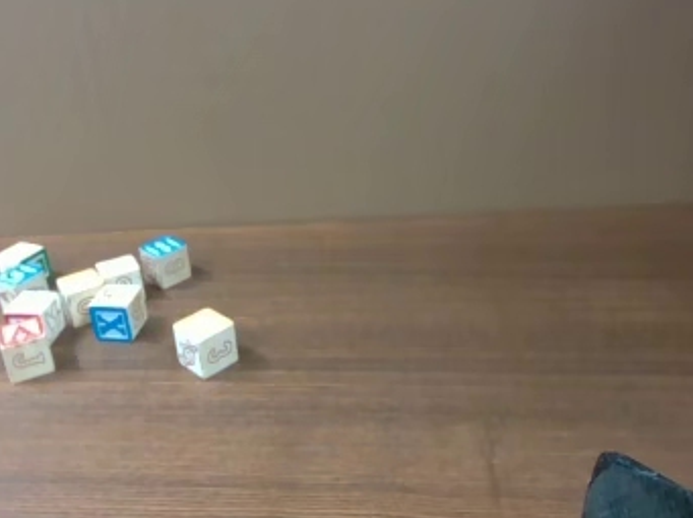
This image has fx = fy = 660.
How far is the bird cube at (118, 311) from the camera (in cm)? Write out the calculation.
True size ≈ 3.9 cm
Opposite edges: (118, 285), (118, 340)
Size in pixels = 340 − 285 = 55 px
Depth = focal length × true size / size in pixels = 660 × 3.9 / 55 = 46.8 cm
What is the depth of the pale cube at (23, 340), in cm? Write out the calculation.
True size ≈ 3.9 cm
Opposite edges: (18, 320), (32, 377)
Size in pixels = √((32 − 18)² + (377 − 320)²) = 59 px
Depth = focal length × true size / size in pixels = 660 × 3.9 / 59 = 43.6 cm
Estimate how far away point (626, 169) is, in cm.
58.4
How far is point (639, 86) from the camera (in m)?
0.549
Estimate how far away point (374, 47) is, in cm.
55.6
